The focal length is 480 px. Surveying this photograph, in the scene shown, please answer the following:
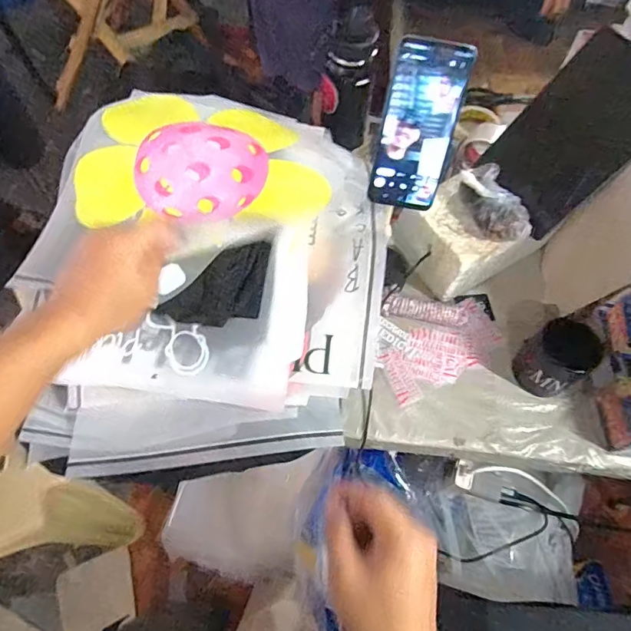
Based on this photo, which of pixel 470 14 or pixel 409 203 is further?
pixel 470 14

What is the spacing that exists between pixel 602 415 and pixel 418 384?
0.844 ft

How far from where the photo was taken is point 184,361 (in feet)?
1.626

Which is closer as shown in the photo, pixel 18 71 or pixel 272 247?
pixel 272 247

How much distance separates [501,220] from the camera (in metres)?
0.662

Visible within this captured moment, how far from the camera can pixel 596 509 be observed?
4.624 feet

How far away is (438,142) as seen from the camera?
0.513 meters

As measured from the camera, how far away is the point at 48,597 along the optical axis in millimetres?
1226

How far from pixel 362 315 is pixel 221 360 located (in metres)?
0.165

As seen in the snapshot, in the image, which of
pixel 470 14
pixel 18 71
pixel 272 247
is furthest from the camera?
pixel 18 71

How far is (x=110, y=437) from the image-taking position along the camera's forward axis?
0.534 metres

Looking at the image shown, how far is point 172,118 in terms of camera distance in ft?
1.901

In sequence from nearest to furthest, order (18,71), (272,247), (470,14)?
(272,247), (470,14), (18,71)

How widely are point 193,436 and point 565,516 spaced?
69.1 cm

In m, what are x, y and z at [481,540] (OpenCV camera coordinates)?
(0.267, 0.360, 0.773)

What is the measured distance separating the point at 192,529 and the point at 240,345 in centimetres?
101.4

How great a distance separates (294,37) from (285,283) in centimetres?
98.0

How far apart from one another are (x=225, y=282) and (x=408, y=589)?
319mm

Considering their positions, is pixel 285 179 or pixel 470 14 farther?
pixel 470 14

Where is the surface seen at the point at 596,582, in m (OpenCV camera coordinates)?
(0.713, 0.678, 1.224)

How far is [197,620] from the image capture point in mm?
1186

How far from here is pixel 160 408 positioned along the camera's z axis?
1.784 ft

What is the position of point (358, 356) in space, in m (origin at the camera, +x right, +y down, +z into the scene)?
(0.049, 0.046, 0.545)
